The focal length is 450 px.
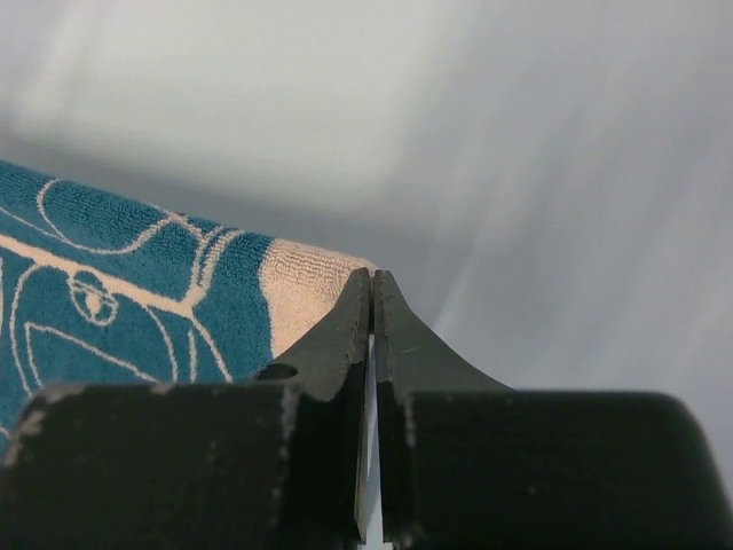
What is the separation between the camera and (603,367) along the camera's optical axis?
185 millimetres

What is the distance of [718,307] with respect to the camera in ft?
0.57

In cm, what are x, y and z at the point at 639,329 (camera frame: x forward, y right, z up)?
(18.3, 11.5, -3.3)

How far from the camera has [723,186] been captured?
17.8cm

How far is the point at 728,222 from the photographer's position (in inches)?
6.96

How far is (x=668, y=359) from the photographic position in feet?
0.59

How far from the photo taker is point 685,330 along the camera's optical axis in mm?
178

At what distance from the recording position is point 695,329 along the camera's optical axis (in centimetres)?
17.7

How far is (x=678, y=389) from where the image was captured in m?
0.18

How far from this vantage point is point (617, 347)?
18.5cm

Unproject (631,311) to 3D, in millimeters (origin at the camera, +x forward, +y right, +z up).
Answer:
(185, 112, -25)
